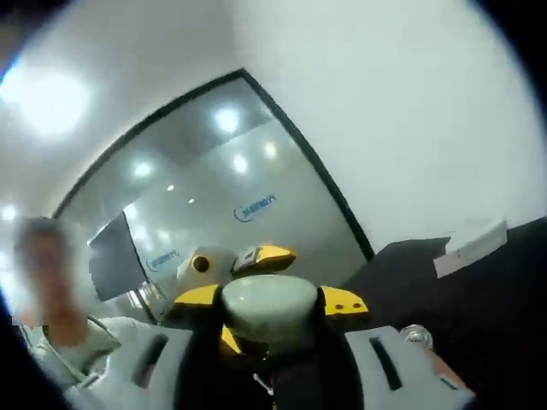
### which one is more distant point 397,282 or point 358,205
Point 358,205

### which one is more distant point 197,320 or point 201,163
Point 201,163

### which one is more distant point 315,180 or point 395,102
Point 315,180

### Is it more than 600 mm from the camera to point 164,242?
Yes

### How far are point 197,320 and point 201,163 from each other?
1081 mm

### What is the Euclidean distance between point 358,205 and point 164,242?
1125 mm

### Kindly provide the distance between point 395,102 and point 397,282.
561 mm

